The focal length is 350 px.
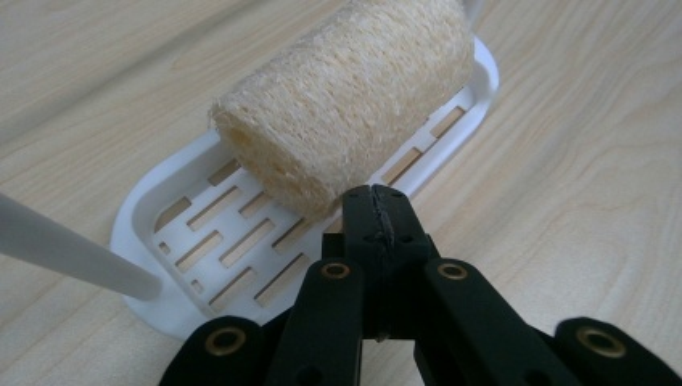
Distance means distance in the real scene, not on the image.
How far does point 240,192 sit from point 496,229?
98 millimetres

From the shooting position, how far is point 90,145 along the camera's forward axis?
0.443 feet

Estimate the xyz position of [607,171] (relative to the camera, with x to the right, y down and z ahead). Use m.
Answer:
(0.115, -0.010, 0.150)

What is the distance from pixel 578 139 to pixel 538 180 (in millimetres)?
33

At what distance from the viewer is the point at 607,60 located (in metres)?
0.18

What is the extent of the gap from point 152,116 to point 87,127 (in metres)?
0.02

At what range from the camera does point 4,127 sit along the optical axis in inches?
5.31

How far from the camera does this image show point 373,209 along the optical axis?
9.0 cm

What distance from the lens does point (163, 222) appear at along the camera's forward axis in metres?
0.12

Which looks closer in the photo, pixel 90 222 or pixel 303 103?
pixel 303 103

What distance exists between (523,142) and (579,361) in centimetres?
11.9

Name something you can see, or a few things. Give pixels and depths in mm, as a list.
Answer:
- loofah [346,97]: 102 mm
- tray [193,242]: 121 mm

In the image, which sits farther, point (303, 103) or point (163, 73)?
point (163, 73)

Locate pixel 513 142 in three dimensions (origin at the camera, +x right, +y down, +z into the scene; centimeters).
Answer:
(7.5, -2.2, 15.2)

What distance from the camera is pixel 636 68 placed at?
0.18m

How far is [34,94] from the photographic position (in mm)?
143

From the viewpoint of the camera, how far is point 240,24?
0.554 ft

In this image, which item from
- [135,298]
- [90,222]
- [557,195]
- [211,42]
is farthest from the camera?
[211,42]
